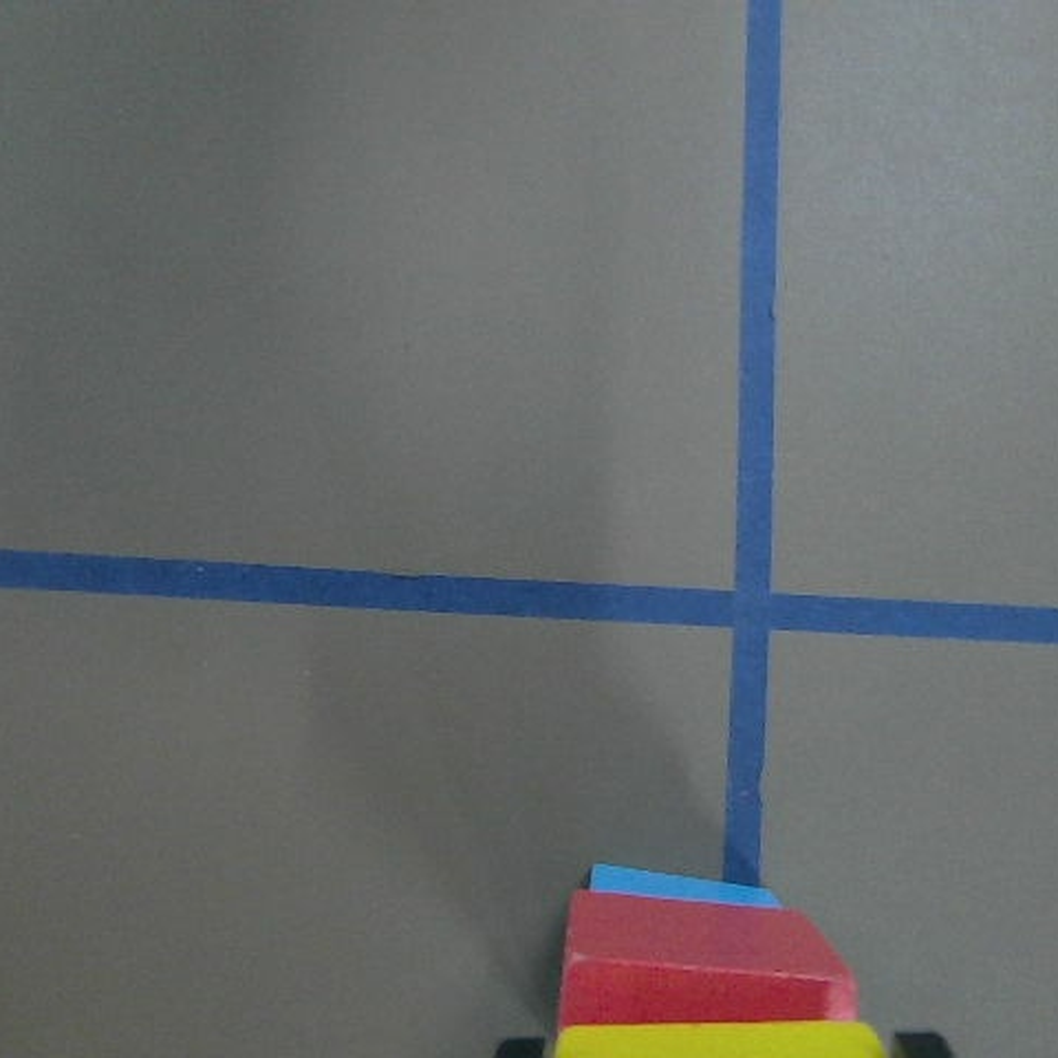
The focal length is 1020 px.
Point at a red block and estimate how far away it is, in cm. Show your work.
Location: (651, 959)
Edge pixels: (565, 958), (838, 958)
Apparent size = 838 - 565 = 273 px
Real size ≈ 5.2 cm
Depth = focal length · real size / apparent size = 1020 · 5.2 / 273 = 19.4 cm
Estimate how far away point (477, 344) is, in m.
0.281
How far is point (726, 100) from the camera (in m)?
0.290
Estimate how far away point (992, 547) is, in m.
0.283
